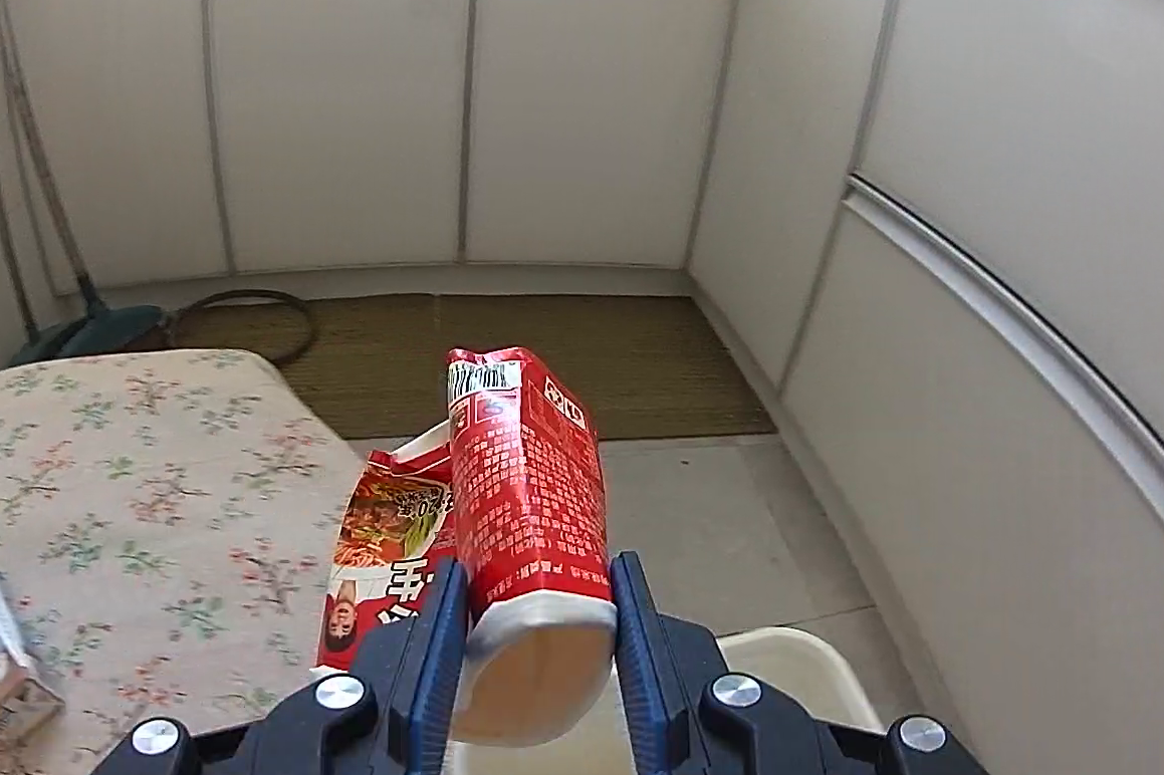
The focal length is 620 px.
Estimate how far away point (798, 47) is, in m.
0.638
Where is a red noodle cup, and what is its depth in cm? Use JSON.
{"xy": [525, 464], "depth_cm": 12.8}
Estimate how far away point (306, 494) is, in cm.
38.9
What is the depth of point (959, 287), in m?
0.451
